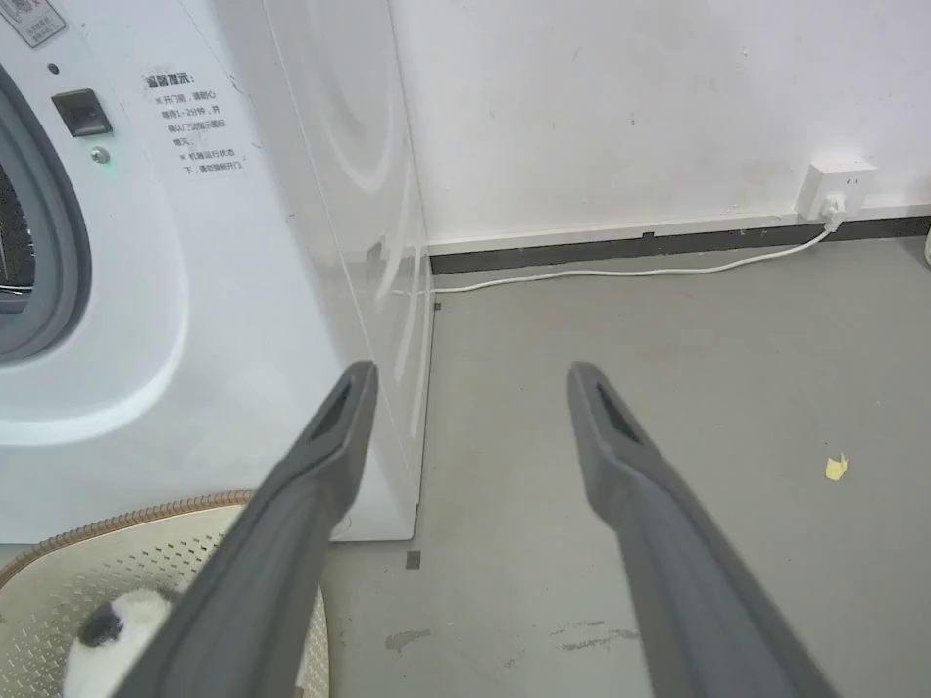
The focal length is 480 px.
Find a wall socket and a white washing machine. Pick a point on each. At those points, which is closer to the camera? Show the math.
Wall socket: at (842, 177), depth ≈ 76.3 cm
White washing machine: at (132, 231), depth ≈ 29.1 cm
Compare the depths: 29.1 < 76.3
Closer to the camera: white washing machine
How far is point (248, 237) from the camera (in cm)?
26.9
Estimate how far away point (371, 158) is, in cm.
46.3
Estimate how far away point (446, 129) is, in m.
0.741
